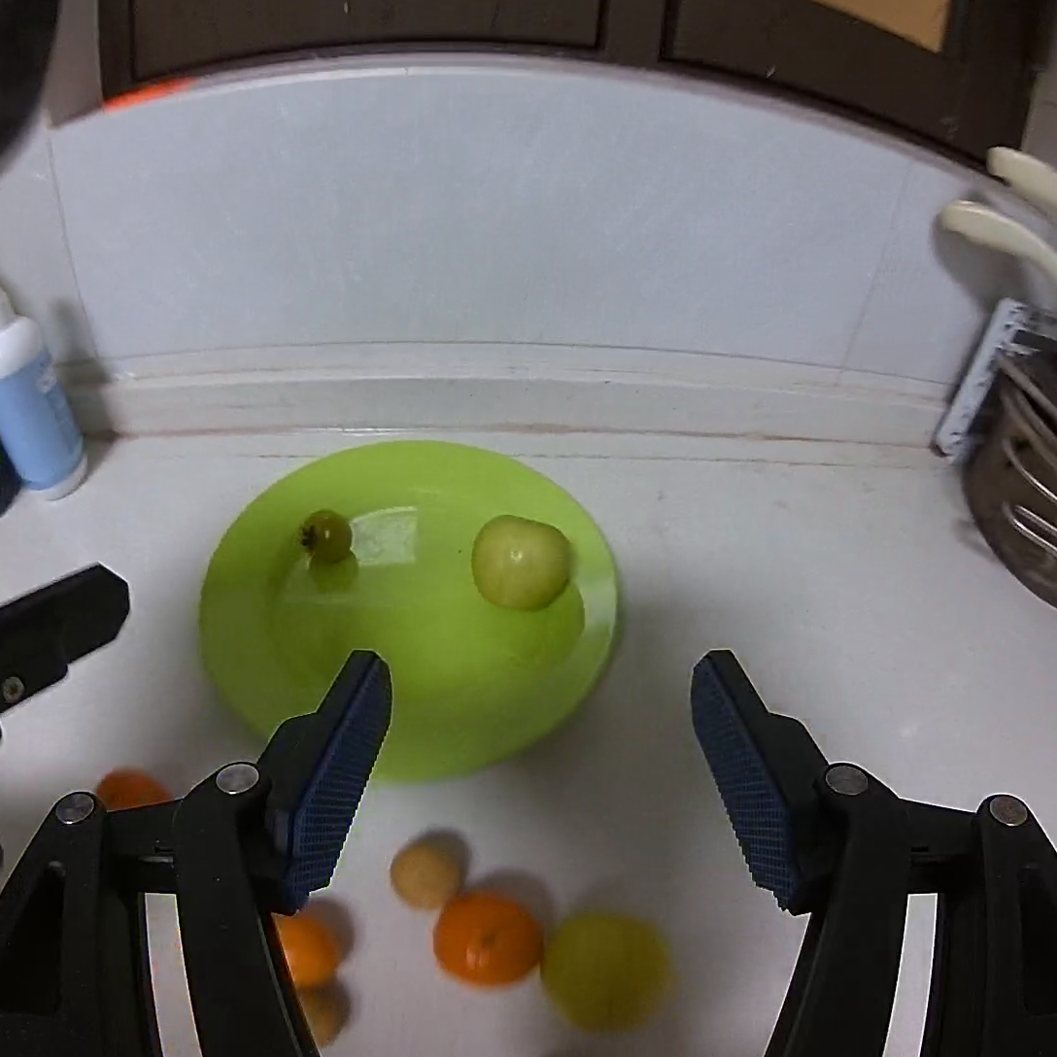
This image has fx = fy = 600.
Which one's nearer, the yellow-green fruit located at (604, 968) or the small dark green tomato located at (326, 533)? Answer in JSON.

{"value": "yellow-green fruit"}

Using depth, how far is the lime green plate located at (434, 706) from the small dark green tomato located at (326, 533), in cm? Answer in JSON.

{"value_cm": 11.1}

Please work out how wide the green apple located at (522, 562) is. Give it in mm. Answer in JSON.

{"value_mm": 51}

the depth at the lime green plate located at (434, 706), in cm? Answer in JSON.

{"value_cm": 26.5}

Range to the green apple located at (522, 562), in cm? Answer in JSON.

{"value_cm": 28.8}

